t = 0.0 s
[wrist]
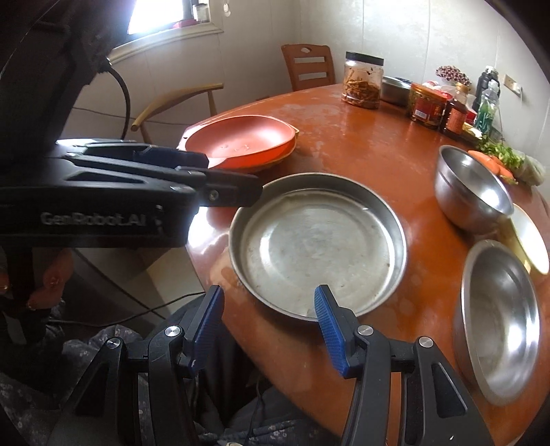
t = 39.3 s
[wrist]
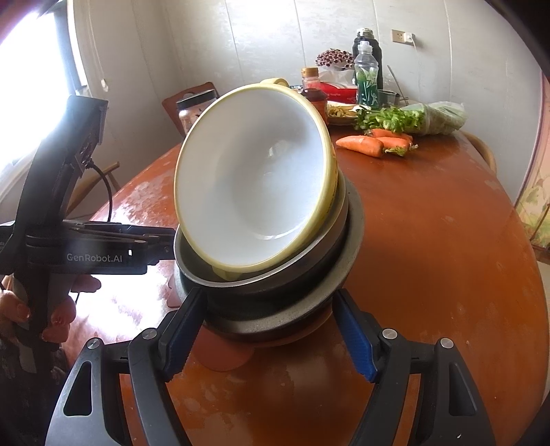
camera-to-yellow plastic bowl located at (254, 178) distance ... 14.3 centimeters
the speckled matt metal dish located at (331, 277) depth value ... 10.1 centimeters
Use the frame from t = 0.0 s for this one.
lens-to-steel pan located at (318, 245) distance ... 17.0 centimeters
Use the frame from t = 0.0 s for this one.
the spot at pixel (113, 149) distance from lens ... 10.1 centimeters
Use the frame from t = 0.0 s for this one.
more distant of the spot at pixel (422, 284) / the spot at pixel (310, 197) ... the spot at pixel (310, 197)
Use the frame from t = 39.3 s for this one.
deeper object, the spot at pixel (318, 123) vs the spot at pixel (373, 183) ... the spot at pixel (373, 183)
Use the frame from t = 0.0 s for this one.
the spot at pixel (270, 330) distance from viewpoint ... 13.2 centimeters
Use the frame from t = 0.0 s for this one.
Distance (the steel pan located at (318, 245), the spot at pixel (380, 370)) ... 12.2 centimeters
